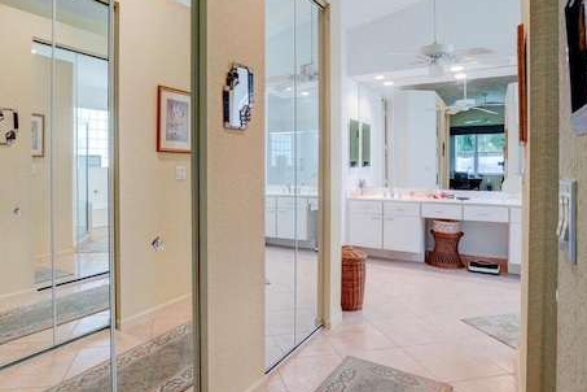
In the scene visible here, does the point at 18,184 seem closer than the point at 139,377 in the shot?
Yes

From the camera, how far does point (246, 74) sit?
6.49ft

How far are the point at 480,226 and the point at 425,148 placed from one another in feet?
3.88

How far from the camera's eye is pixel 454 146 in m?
5.02

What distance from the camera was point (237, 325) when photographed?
6.64ft

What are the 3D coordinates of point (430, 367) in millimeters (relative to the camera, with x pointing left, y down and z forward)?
(-870, 1105, 2686)

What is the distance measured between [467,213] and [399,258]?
110 centimetres

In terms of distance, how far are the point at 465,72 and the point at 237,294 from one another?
4317mm

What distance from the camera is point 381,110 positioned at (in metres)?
5.49

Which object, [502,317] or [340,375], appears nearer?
[340,375]

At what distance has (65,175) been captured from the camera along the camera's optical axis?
1564mm

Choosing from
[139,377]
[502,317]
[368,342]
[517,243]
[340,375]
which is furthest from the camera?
[517,243]

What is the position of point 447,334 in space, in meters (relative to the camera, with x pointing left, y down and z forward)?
(-1.18, 1.06, 3.22)

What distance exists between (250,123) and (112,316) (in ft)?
3.81

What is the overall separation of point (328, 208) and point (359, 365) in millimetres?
1092

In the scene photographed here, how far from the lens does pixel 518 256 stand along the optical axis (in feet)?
15.0

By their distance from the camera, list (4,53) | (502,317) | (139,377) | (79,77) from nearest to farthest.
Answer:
(4,53) → (79,77) → (139,377) → (502,317)

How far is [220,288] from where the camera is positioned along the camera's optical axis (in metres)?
1.89

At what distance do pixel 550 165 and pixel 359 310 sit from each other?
2.69 metres

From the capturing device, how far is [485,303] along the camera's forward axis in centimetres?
395

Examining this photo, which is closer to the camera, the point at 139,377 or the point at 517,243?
the point at 139,377

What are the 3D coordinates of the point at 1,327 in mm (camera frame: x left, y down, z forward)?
(1061, 478, 1294)

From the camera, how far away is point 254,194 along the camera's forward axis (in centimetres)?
212
